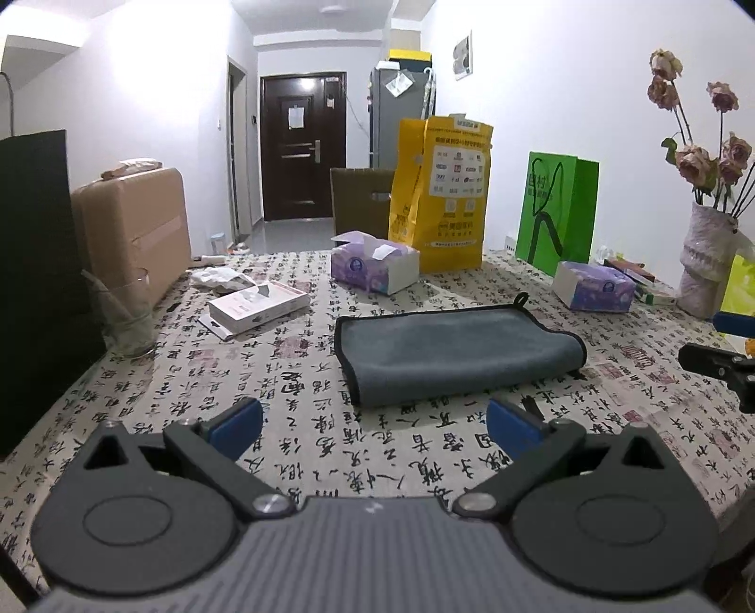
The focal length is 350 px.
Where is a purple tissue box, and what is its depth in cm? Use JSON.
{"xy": [375, 267], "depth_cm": 57.3}
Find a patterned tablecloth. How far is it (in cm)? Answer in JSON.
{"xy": [283, 377], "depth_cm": 38.0}
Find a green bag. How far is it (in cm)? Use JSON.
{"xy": [557, 212], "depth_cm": 66.2}
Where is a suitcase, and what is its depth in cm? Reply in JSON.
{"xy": [132, 227], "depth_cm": 42.2}
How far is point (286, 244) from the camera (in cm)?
362.2
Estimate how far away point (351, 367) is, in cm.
34.4
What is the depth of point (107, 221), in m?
0.379
